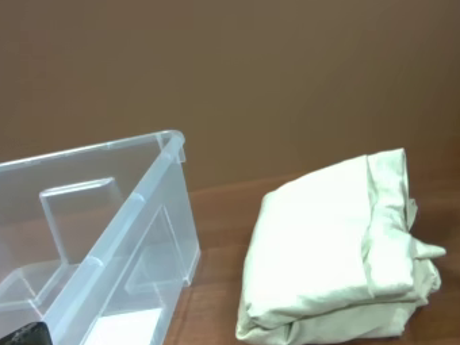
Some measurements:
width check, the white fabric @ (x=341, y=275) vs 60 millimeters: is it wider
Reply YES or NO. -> YES
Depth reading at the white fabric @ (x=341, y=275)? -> 308 millimeters
